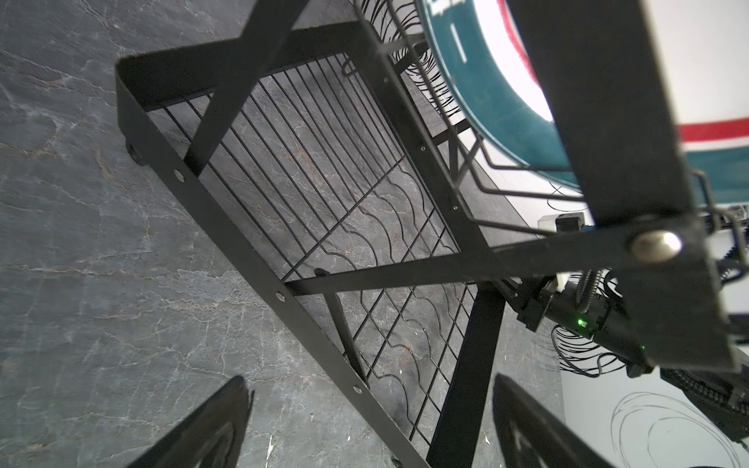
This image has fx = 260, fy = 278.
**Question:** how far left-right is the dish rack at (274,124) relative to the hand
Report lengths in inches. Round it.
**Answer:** left 4

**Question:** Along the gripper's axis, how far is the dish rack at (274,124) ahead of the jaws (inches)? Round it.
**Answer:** 9

